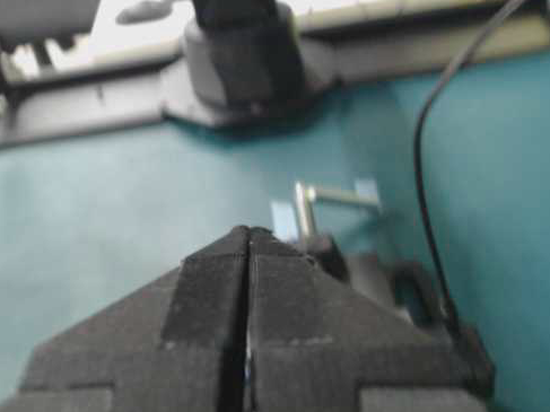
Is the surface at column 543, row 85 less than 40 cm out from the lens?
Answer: No.
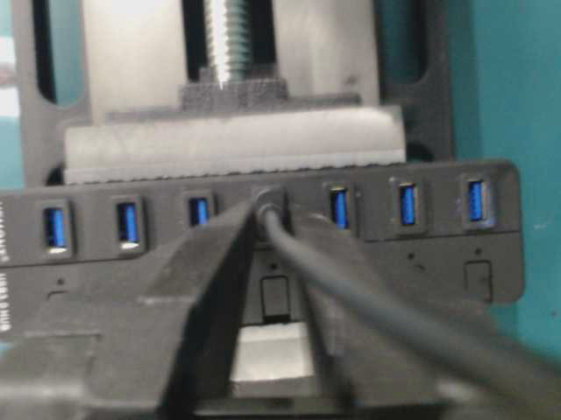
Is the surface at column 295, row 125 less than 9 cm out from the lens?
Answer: No.
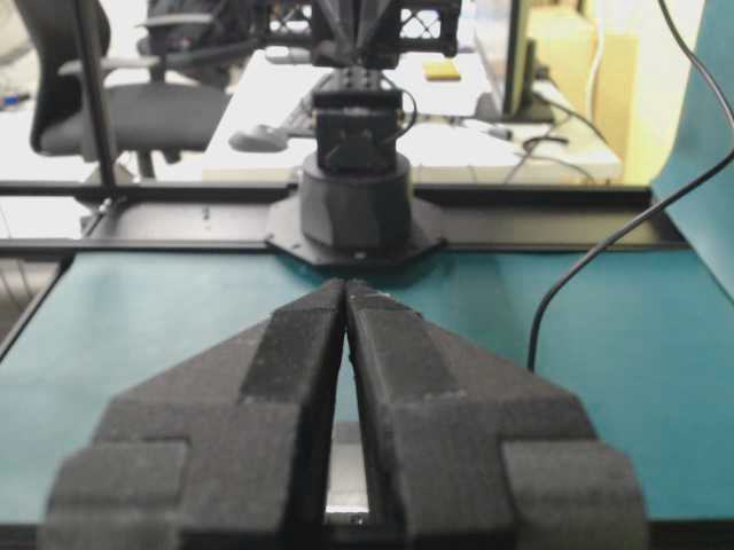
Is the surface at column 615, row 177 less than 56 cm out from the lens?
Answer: No.
